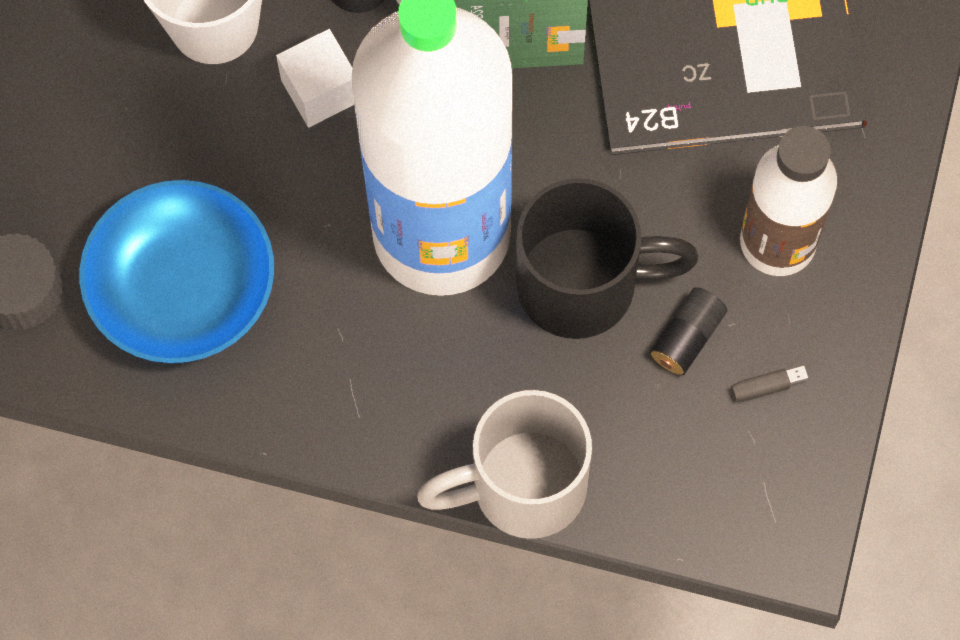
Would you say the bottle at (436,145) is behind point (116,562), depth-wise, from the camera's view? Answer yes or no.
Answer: No.
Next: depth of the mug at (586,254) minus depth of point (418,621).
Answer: My estimate is -2.2 feet.
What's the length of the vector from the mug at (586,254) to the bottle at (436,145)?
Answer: approx 0.8 feet
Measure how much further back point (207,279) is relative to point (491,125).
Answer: Roughly 0.7 feet farther from the camera.
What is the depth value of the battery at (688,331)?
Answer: 5.0 feet from the camera.
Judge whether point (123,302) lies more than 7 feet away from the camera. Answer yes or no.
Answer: No.
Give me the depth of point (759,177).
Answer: 4.9 feet, roughly.
